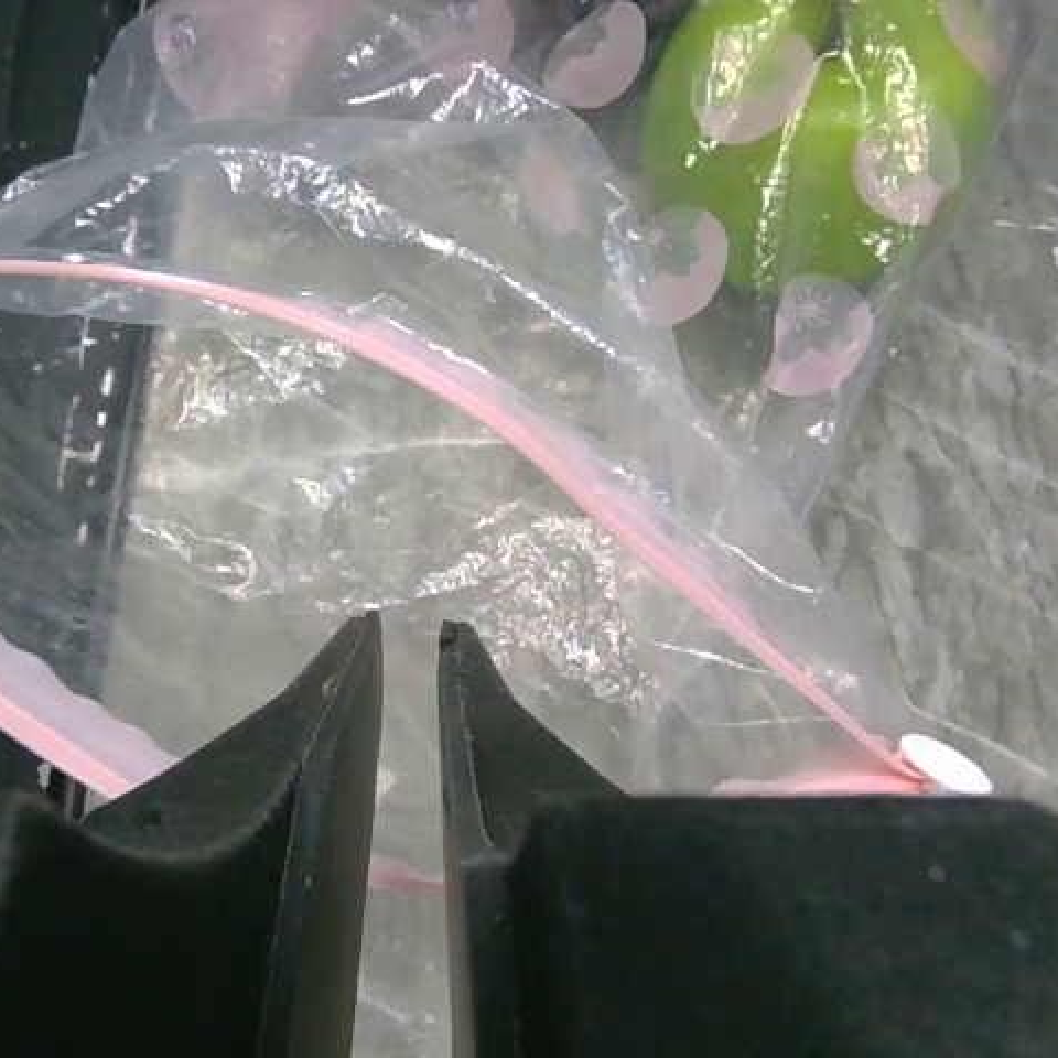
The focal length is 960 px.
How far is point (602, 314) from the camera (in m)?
0.204
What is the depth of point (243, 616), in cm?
24.8
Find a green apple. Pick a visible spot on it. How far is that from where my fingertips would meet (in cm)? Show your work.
Where the fingertips would meet: pixel (405, 644), depth ≈ 14.9 cm
Green apple: pixel (818, 100), depth ≈ 20.1 cm
Forward = object depth - fingertip depth = 20.1 - 14.9 = 5.2 cm
Right of the fingertips ≈ 8.5 cm
Down from the fingertips ≈ -10.8 cm
Distance = sqrt(forward^2 + right^2 + down^2) = sqrt(5.2^2 + 8.5^2 + (-10.8)^2) = 14.7 cm
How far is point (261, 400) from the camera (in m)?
0.258
